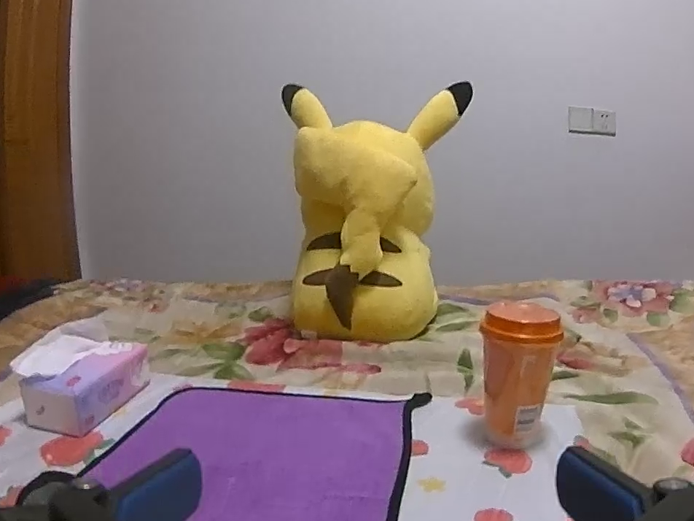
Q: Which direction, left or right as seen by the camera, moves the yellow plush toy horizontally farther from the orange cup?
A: Left
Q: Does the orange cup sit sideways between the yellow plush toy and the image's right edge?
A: Yes
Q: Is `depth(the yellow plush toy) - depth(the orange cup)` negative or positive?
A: Positive
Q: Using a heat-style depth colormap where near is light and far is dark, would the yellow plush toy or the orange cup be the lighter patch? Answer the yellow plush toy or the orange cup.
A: The orange cup
